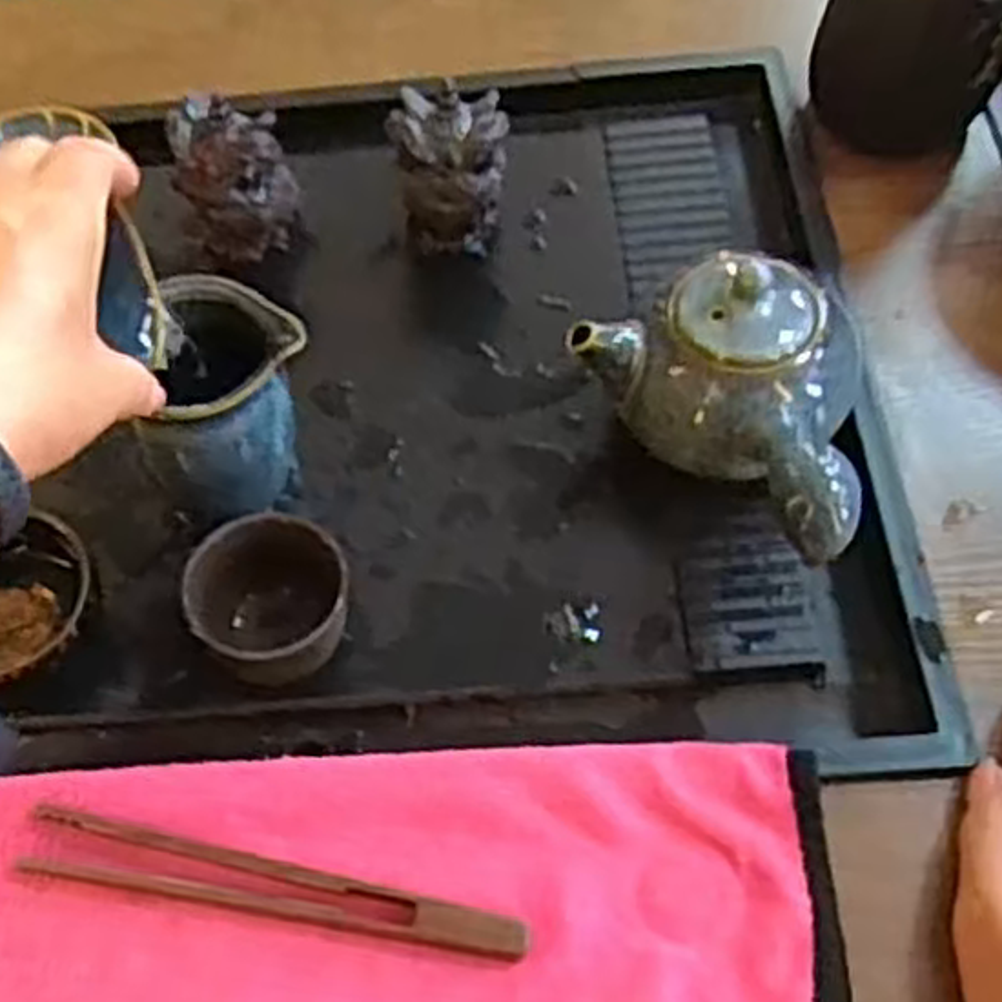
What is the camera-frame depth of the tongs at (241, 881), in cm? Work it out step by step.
Edge pixels: (36, 838), (527, 929)
True size parallel to the image plane ≈ 17.1 cm
Size in pixels = √((527 − 36)² + (929 − 838)²) = 499 px
Focal length ≈ 1260 px
Depth = focal length × true size ÷ size in pixels = 1260 × 17.1 ÷ 499 = 43.2 cm
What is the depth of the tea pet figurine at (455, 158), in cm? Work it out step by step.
Edge pixels: (447, 81), (447, 256)
True size parallel to the image plane ≈ 7.7 cm
Size in pixels = 256 − 81 = 175 px
Depth = focal length × true size ÷ size in pixels = 1260 × 7.7 ÷ 175 = 55.4 cm
